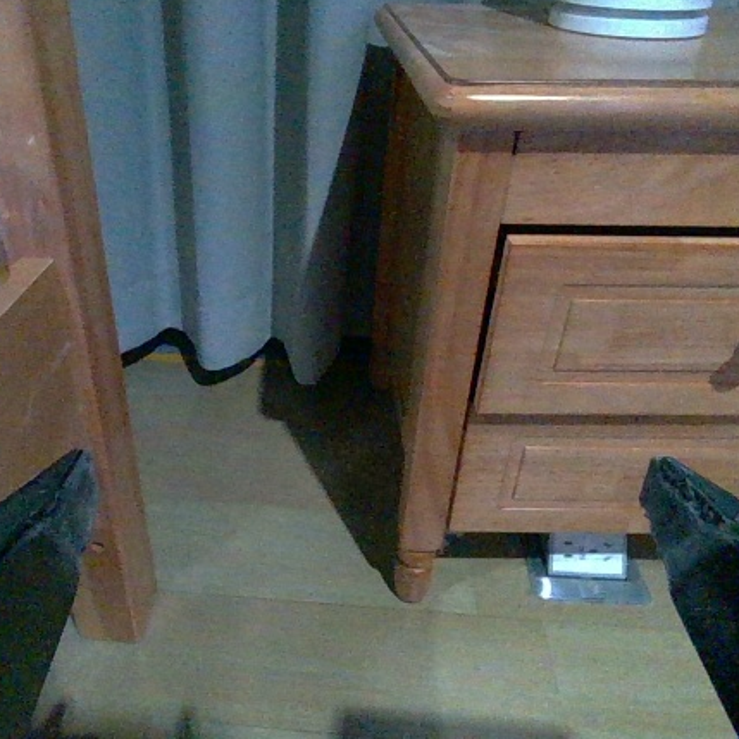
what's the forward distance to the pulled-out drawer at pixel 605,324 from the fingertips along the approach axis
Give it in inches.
12.9 inches
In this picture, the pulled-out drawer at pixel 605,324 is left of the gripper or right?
Right
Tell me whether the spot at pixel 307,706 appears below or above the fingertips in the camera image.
Below
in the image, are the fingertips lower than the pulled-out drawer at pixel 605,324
Yes
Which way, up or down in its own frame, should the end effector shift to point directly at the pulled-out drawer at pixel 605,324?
Down
